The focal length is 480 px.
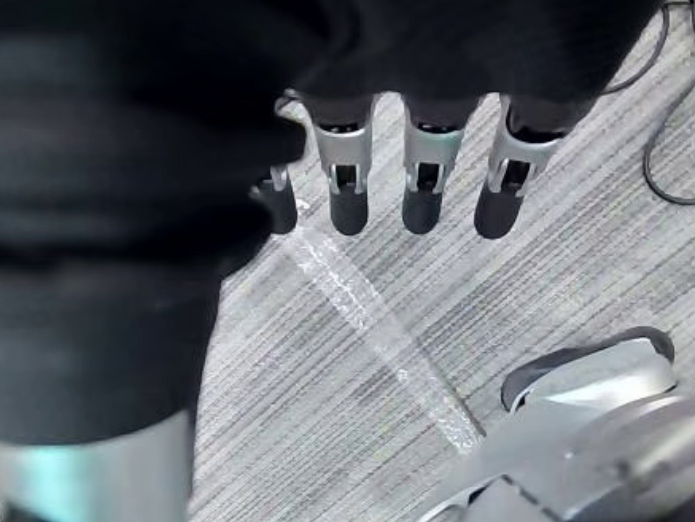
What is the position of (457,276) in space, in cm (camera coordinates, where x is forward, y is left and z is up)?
(60.9, -13.7, -2.0)

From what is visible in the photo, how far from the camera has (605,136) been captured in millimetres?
583

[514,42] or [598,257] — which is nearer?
[514,42]

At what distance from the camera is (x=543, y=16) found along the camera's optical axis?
78 millimetres

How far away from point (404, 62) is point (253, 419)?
64.7cm

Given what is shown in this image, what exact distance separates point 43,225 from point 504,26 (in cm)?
6.9

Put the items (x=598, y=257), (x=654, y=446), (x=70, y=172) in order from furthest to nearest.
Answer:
(x=598, y=257) → (x=654, y=446) → (x=70, y=172)

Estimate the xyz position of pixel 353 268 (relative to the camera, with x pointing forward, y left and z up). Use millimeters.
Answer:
(648, -8, -11)

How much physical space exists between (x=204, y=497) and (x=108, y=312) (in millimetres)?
720

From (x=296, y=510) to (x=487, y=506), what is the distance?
1.771ft

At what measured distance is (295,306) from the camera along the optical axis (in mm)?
664

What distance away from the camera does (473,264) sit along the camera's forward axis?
60.5 centimetres

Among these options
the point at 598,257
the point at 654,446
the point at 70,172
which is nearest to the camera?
the point at 70,172

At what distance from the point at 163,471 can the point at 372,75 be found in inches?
2.79

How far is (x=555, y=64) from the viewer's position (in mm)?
89

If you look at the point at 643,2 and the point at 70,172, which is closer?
the point at 70,172

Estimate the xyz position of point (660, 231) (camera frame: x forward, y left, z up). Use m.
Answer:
(0.554, -0.351, 0.031)

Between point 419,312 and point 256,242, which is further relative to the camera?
point 419,312

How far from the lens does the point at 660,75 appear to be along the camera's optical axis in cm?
57.5

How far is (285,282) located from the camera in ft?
2.208

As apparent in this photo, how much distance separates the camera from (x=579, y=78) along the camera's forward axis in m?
0.094

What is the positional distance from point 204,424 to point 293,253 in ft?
0.920

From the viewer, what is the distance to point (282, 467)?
0.638 meters
